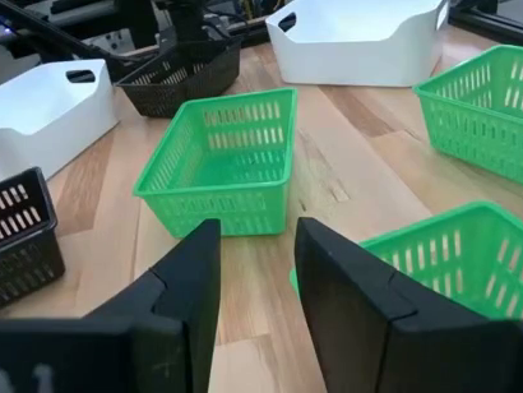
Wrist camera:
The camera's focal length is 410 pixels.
### Find the gripper displacement, left-right and up-down in the camera view, that aligns it with the white basket located at 361,41. In cm, please. Tell me briefly.
Correction is 15.0 cm right and 2.4 cm up.

### Is the black basket located at 157,88 positioned less than 20 cm from the arm's fingertips? Answer yes or no.
No.

### how far ahead of the gripper tips is the white basket located at 361,41 along its axis
In cm, please. Tell me briefly.
Around 37.9 cm to go.

